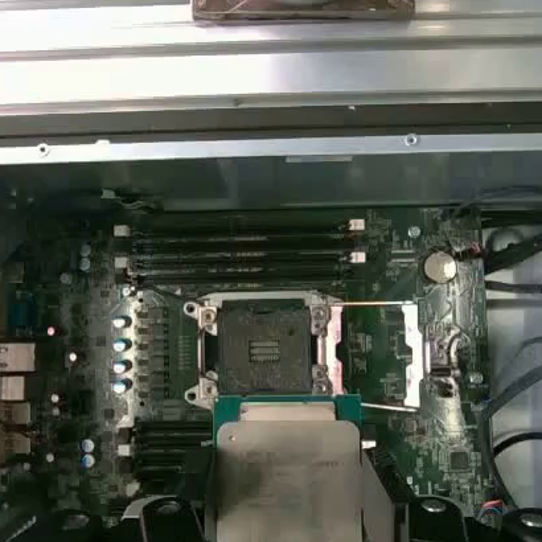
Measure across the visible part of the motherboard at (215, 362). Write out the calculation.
Real span: about 28.2 cm
Opposite edges: (36, 366), (486, 356)
Span in the image = sqrt((486 - 36)^2 + (366 - 356)^2) = 450 px
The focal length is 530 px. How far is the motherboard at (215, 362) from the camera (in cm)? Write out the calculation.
Distance from the camera = focal length * real span / span in the image = 530 * 28.2 / 450 = 33.2 cm
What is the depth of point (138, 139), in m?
0.196
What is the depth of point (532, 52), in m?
0.358
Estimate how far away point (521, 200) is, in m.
0.330
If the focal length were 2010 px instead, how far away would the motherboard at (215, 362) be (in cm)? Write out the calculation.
Distance from the camera = focal length * real span / span in the image = 2010 * 28.2 / 450 = 126.0 cm
